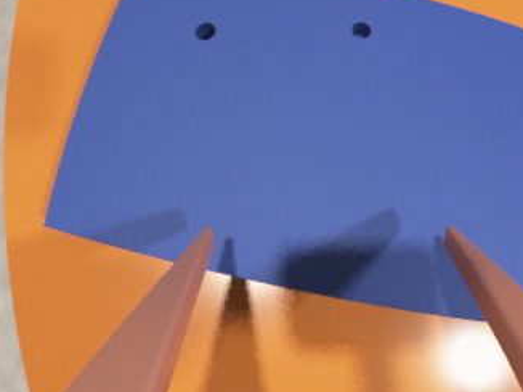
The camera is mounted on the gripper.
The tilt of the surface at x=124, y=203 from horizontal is 0°.
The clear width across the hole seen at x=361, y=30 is 0.8 cm.
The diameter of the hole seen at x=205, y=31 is 0.9 cm.
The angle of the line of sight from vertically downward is 11°.
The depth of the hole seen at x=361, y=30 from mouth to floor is 1.0 cm.
